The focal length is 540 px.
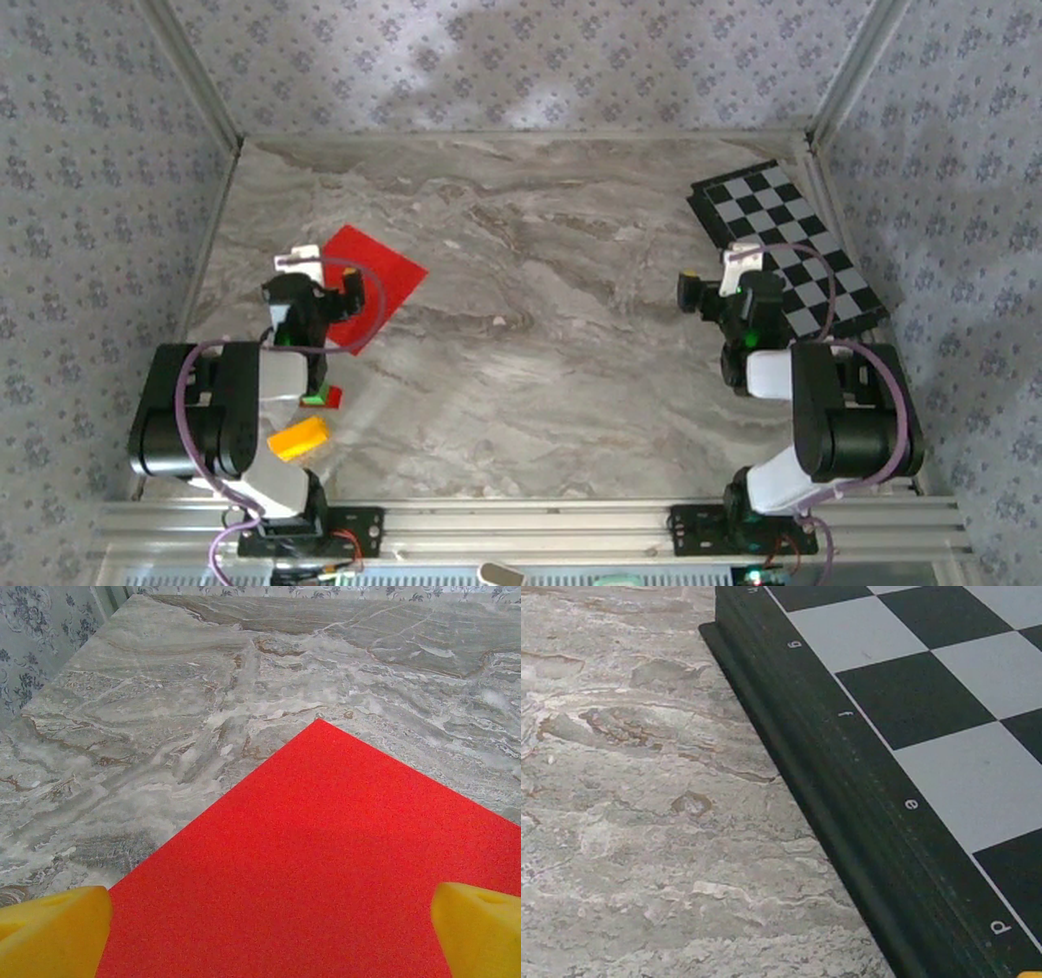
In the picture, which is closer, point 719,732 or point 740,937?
point 740,937

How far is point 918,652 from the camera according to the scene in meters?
0.202

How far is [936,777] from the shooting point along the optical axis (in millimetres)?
162

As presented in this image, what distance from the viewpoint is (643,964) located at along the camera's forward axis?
0.158m

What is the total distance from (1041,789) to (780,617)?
112mm

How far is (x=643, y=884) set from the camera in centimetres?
17.6

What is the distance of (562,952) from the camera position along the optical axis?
0.516 feet

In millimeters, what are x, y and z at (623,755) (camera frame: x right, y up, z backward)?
(-64, 11, -212)

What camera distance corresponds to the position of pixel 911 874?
14.5 centimetres

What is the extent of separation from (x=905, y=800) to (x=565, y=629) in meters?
0.199

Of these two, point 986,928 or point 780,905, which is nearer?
point 986,928

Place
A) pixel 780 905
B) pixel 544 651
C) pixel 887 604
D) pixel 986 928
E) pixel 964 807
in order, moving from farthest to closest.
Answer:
1. pixel 544 651
2. pixel 887 604
3. pixel 780 905
4. pixel 964 807
5. pixel 986 928

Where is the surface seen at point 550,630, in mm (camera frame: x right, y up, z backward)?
(-116, 76, -262)

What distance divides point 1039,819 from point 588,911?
0.139 m

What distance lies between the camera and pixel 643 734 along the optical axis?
0.221 m

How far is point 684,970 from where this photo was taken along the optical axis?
0.158 metres

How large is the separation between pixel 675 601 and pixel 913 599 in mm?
129

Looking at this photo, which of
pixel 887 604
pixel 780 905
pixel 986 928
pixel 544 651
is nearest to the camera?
pixel 986 928

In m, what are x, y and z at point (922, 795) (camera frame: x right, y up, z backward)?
(0.040, -0.004, -0.157)

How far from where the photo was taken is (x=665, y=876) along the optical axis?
178 millimetres

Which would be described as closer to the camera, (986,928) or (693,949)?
(986,928)

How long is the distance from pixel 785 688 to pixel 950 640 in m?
0.069
